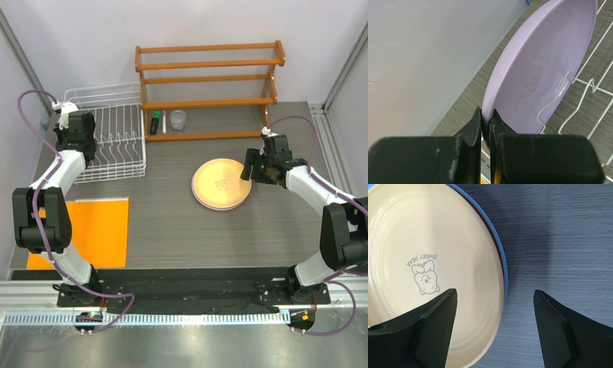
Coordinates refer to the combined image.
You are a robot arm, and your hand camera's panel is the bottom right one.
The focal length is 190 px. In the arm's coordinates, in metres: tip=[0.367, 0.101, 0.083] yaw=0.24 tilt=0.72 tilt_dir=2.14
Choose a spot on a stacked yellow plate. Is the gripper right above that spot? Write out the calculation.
Stacked yellow plate: at (412, 260)
Going straight down, the gripper lands at: (498, 288)
Error right in the picture ≈ -0.109 m
Error up in the picture ≈ 0.013 m
Picture right, in the arm's axes = (cos(yaw), sin(yaw)) = (cos(0.24), sin(0.24)) = (0.971, 0.238)
Picture up, in the arm's axes = (-sin(yaw), cos(yaw)) = (-0.238, 0.971)
Move = error right × picture right + error up × picture up = -0.109 × (0.971, 0.238) + 0.013 × (-0.238, 0.971) = (-0.109, -0.013) m
Goal = tip + move = (0.367, 0.101) + (-0.109, -0.013) = (0.258, 0.088) m
Length of the move = √((-0.109)² + (-0.013)²) = 0.110 m
Lined up (within 0.02 m)? 0.110 ≥ 0.02, so no
